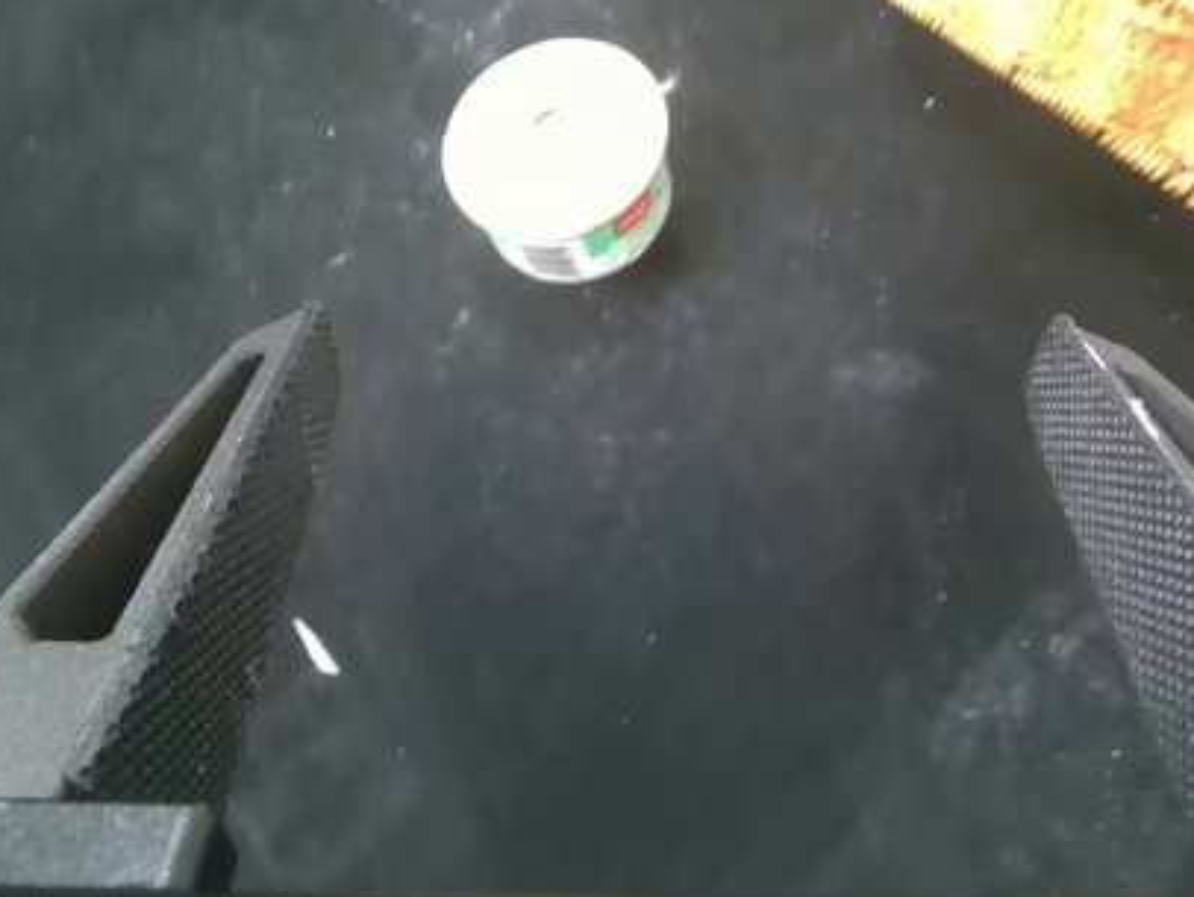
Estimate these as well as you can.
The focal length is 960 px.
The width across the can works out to 6.4 cm.
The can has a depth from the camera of 27.4 cm.
